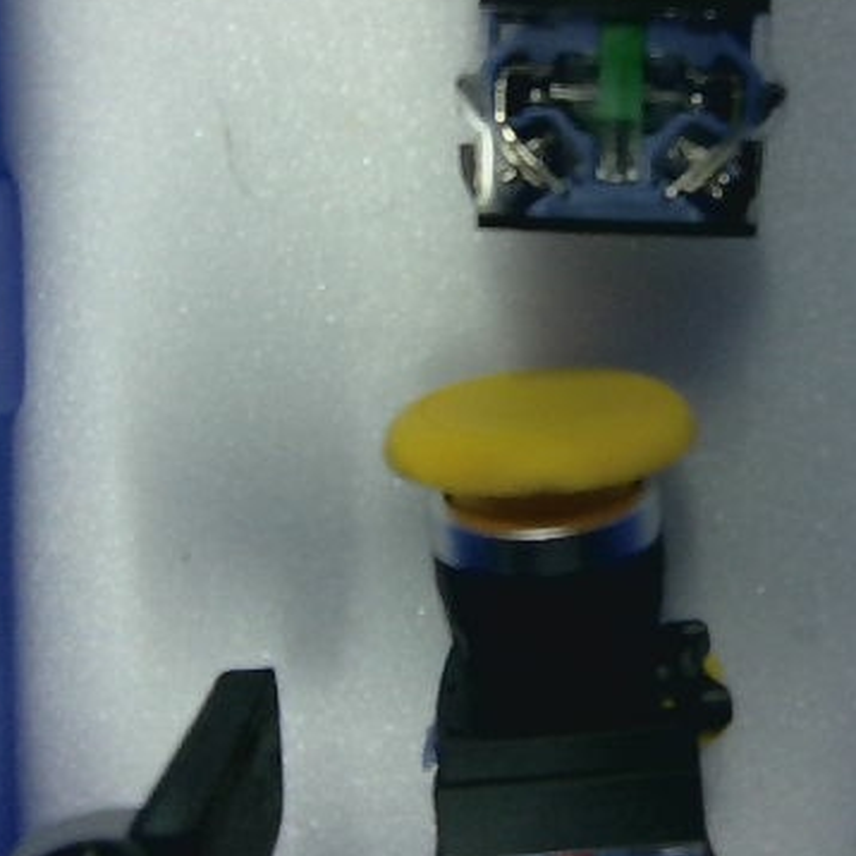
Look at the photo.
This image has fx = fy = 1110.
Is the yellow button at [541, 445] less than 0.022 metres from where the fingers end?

no

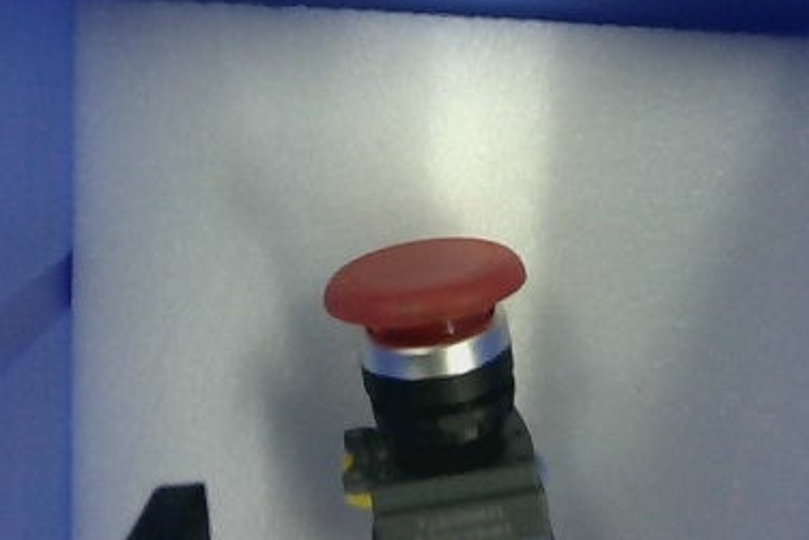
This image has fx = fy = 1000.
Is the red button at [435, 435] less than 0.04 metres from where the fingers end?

yes

